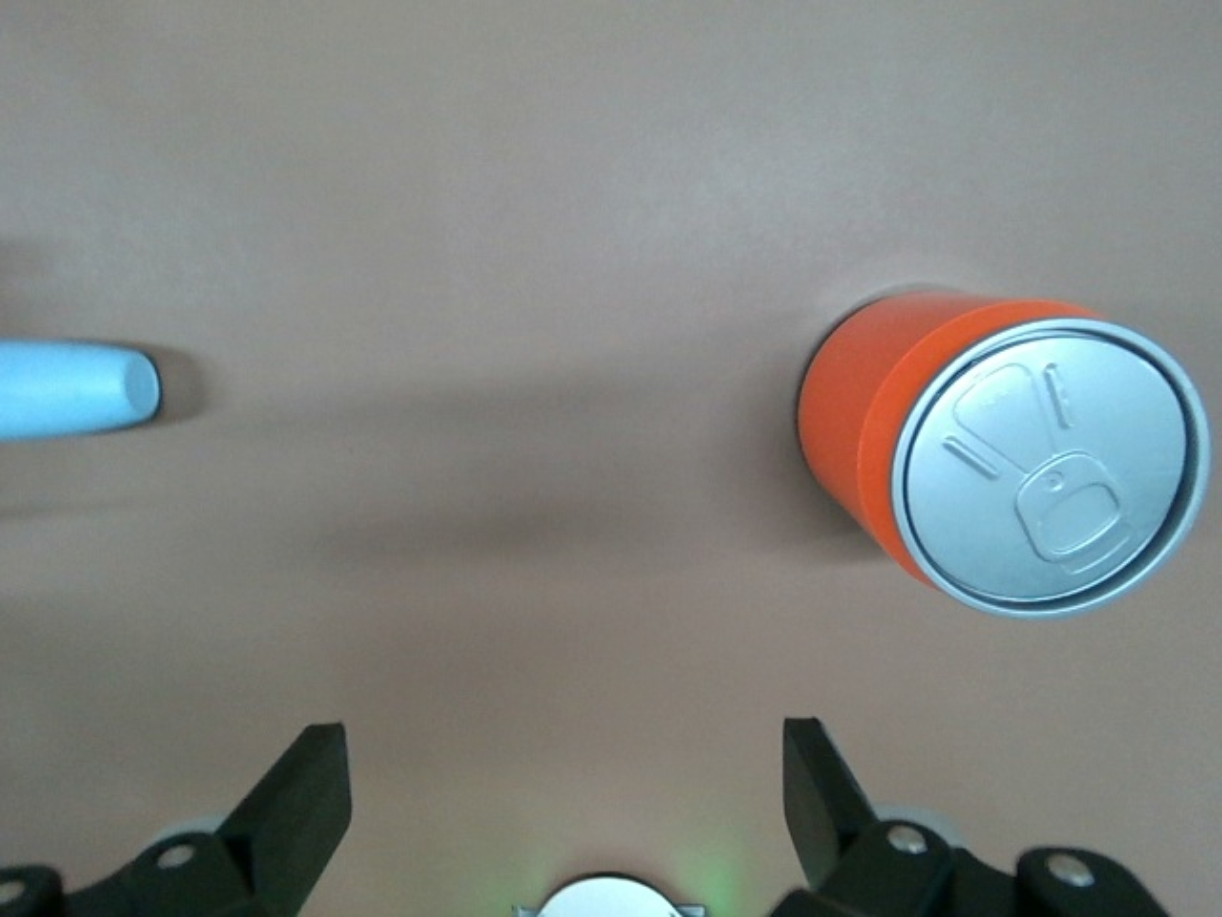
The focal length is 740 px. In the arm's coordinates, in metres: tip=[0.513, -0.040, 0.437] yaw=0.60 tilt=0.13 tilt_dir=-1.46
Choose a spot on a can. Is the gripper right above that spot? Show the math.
Can: at (1016, 444)
Spot straight below the gripper: (631, 407)
Error right in the picture: about 0.210 m
Error up in the picture: about 0.013 m (as if seen from straight overhead; perspective puts the point's pixel below the landing spot)
Picture right, in the arm's axes = (cos(yaw), sin(yaw)) = (cos(0.60), sin(0.60)) = (0.825, 0.565)
Picture up, in the arm's axes = (-sin(yaw), cos(yaw)) = (-0.565, 0.825)
Move = error right * picture right + error up * picture up = 0.210 * (0.825, 0.565) + 0.013 * (-0.565, 0.825) = (0.166, 0.129) m
Goal = tip + move = (0.513, -0.040) + (0.166, 0.129) = (0.679, 0.089) m
Distance to move = sqrt(0.166^2 + 0.129^2) = 0.210 m
Lined up (within 0.02 m)? 0.210 >= 0.02, so no
